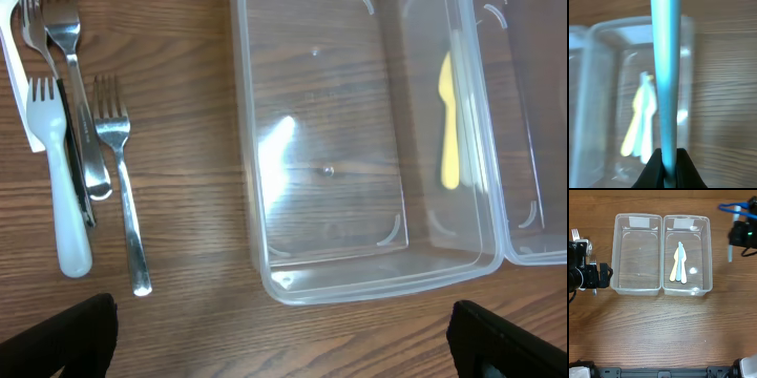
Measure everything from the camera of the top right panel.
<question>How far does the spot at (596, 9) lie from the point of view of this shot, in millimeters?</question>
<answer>438 mm</answer>
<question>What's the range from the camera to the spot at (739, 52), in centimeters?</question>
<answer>31.2 cm</answer>
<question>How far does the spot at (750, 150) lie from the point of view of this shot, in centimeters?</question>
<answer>28.9 cm</answer>
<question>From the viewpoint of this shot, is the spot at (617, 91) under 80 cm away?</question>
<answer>Yes</answer>
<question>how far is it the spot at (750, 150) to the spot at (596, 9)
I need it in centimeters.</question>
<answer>47.8 cm</answer>
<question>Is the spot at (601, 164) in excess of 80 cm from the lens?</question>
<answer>No</answer>
